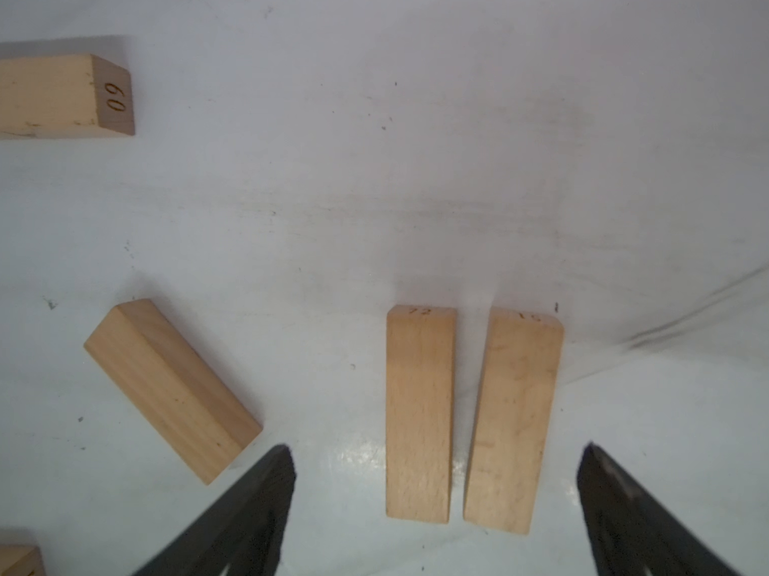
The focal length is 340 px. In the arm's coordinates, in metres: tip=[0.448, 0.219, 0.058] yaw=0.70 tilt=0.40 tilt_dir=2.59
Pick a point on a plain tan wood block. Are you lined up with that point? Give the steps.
Plain tan wood block: at (70, 105)
Going straight down, the gripper lands at: (440, 412)
Error right in the picture: about -0.140 m
Error up in the picture: about 0.106 m
Picture right, in the arm's axes = (cos(yaw), sin(yaw)) = (cos(0.70), sin(0.70)) = (0.765, 0.644)
Picture up, in the arm's axes = (-sin(yaw), cos(yaw)) = (-0.644, 0.765)
Move = error right * picture right + error up * picture up = -0.140 * (0.765, 0.644) + 0.106 * (-0.644, 0.765) = (-0.175, -0.009) m
Goal = tip + move = (0.448, 0.219) + (-0.175, -0.009) = (0.273, 0.210) m
Distance to move = sqrt((-0.175)^2 + (-0.009)^2) = 0.175 m
Lined up (within 0.02 m)? 0.175 >= 0.02, so no
